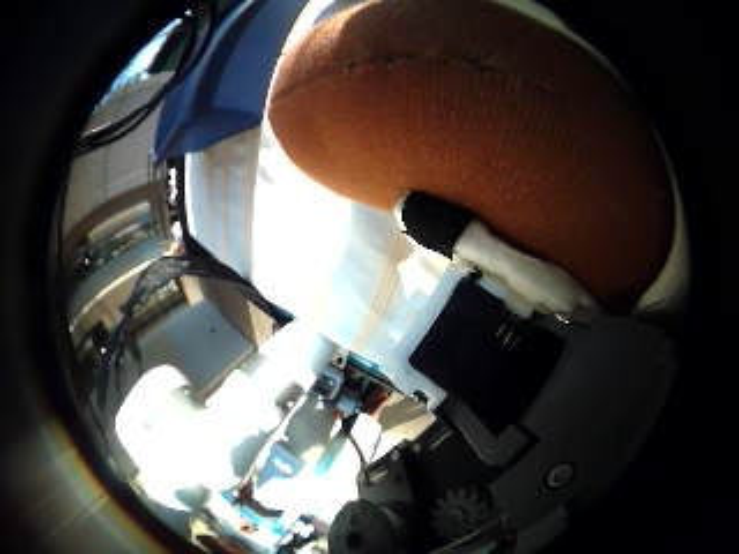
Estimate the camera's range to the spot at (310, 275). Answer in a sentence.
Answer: I'd say 0.185m.
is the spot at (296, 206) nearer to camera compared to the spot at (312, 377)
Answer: Yes.
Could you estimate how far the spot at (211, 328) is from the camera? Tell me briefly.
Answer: 2.520m, roughly.
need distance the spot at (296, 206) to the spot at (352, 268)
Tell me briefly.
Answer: Straight line: 0.081m.
